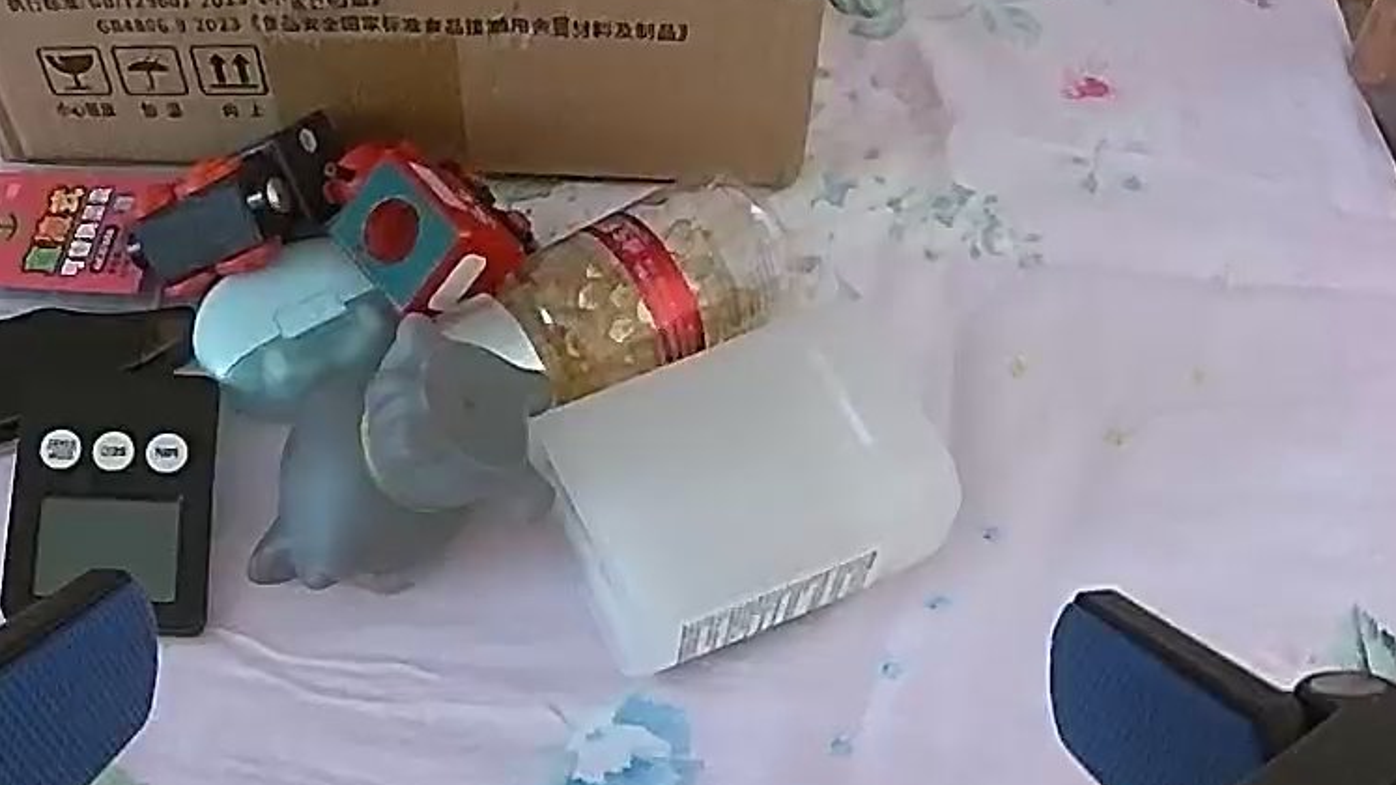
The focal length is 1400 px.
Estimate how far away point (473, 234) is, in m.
0.34
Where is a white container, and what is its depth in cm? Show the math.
Location: (763, 477)
Edges: (578, 552), (924, 415)
Apparent span = √((924 − 578)² + (552 − 415)²) = 372 px
Actual span ≈ 8.5 cm
Depth = focal length × actual span / apparent span = 1400 × 8.5 / 372 = 32.0 cm
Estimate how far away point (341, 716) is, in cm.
30.5
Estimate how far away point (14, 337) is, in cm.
35.8
